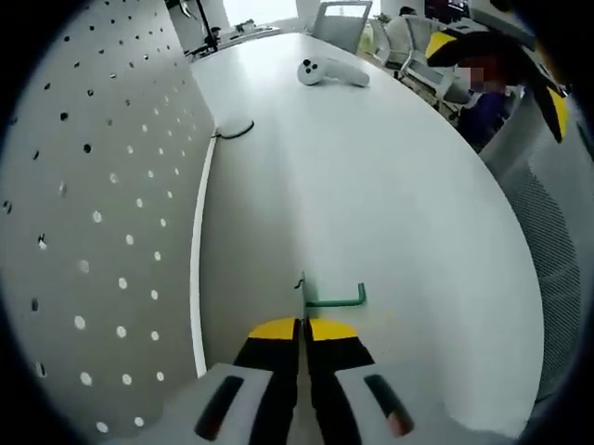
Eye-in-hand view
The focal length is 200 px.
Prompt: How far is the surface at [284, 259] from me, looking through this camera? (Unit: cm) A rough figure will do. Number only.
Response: 15

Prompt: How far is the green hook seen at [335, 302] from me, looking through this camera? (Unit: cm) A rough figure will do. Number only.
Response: 12

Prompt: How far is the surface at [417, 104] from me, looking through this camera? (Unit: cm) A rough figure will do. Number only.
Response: 24

